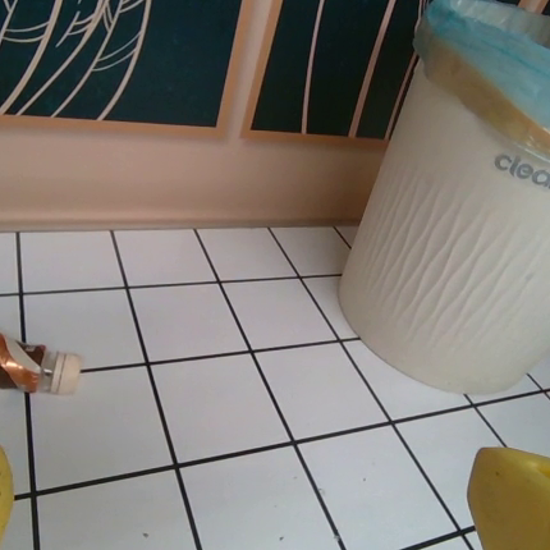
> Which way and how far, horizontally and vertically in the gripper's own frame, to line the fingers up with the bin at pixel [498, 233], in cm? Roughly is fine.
Right 20 centimeters and down 6 centimeters
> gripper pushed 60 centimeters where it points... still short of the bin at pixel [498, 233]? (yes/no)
No
